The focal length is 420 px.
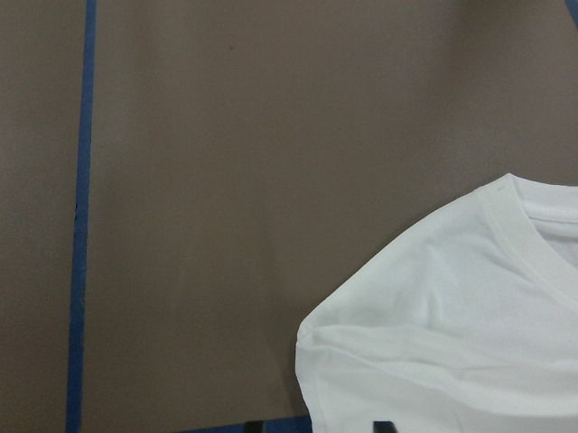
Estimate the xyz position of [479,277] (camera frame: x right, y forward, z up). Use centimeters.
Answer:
(12.1, 26.8, -3.7)

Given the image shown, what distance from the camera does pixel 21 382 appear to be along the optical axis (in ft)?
0.875

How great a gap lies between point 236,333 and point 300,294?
0.048m

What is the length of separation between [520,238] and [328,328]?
5.50 inches

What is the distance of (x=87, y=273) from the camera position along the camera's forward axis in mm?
288

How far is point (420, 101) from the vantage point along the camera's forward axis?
0.315 meters

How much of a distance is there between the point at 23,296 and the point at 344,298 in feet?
0.715

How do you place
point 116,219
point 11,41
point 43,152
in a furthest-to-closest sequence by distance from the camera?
1. point 11,41
2. point 43,152
3. point 116,219

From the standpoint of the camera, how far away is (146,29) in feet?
1.170

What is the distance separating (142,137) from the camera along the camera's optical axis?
1.055 ft

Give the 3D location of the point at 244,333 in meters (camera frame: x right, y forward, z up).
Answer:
(-0.029, 0.269, -0.073)

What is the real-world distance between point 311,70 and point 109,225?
19.2 cm

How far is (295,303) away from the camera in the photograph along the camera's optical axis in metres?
0.273

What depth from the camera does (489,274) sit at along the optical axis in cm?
26.9

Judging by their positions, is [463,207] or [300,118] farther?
[300,118]

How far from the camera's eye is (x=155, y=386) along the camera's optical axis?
0.261 m

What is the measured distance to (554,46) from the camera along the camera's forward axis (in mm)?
323

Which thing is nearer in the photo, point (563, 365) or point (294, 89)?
point (563, 365)

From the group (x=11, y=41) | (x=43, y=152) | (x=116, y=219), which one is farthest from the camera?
(x=11, y=41)

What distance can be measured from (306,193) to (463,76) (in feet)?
0.502

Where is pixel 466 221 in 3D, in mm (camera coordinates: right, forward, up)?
(118, 281, -2)

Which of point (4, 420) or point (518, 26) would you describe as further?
point (518, 26)

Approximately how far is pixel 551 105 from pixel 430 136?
9.2 cm
